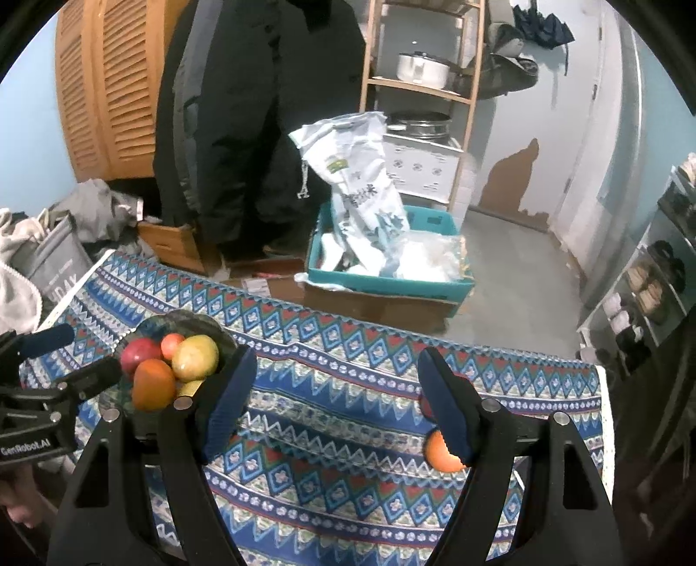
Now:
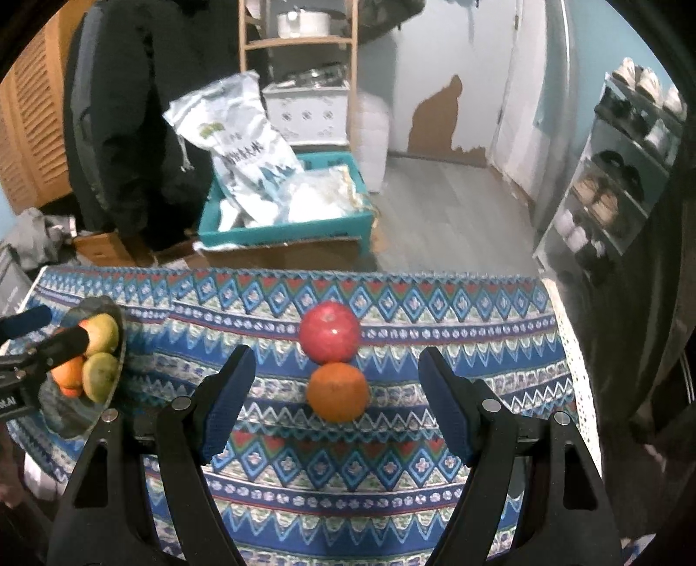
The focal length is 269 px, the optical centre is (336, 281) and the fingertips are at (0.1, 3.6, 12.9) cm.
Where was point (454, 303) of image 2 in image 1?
[535, 380]
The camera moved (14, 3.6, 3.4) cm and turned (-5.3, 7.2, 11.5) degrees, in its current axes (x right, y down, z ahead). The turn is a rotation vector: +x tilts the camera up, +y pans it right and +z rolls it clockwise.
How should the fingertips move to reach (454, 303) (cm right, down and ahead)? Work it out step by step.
In image 1: (535, 380)
Lens distortion: too large to triangulate
Estimated depth ≈ 34.2 cm
Right of the camera ≈ 16.1 cm
Down from the camera ≈ 2.9 cm
From the fingertips = (right, down, depth) - fingertips = (16.1, 2.9, 34.2) - (0.1, 3.6, 12.9) = (16.0, -0.7, 21.3) cm
Between the fingers? no
